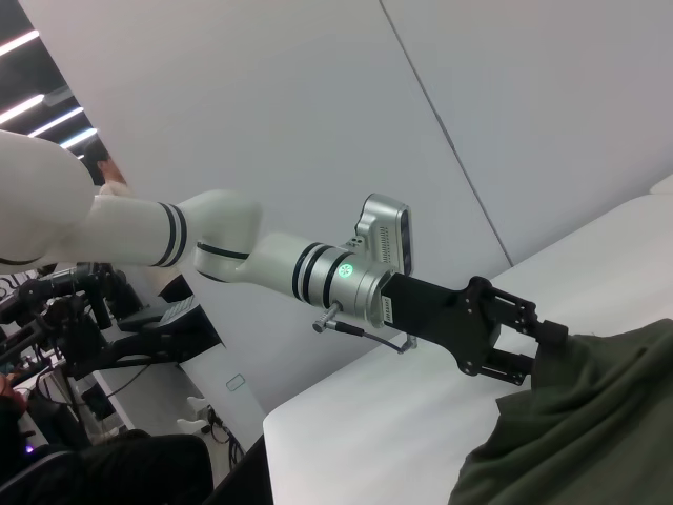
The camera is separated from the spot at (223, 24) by 824 mm.
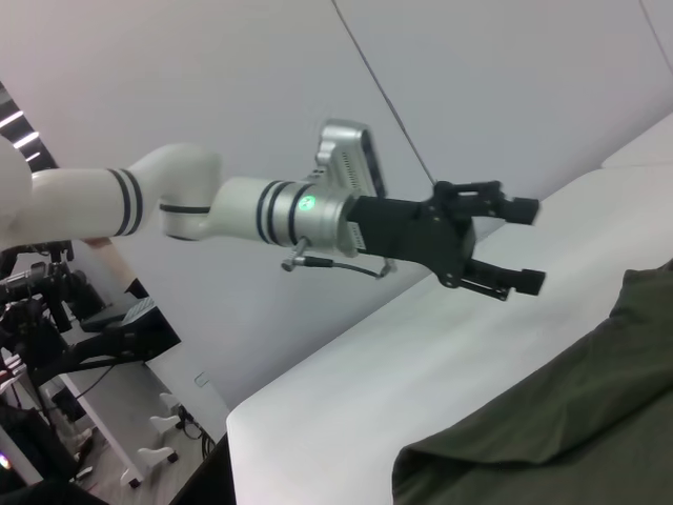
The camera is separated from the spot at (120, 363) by 1759 mm.
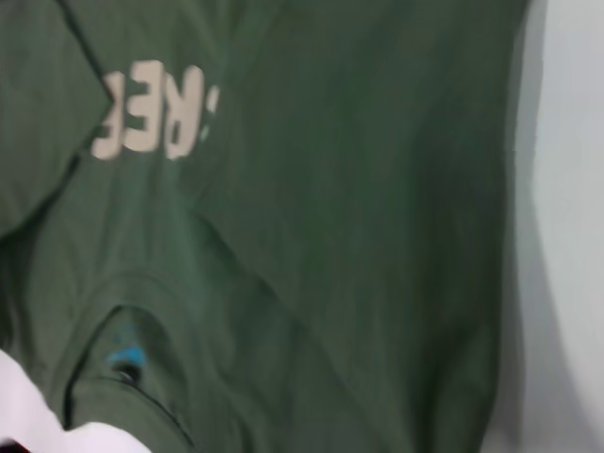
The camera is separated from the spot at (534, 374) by 191 mm.
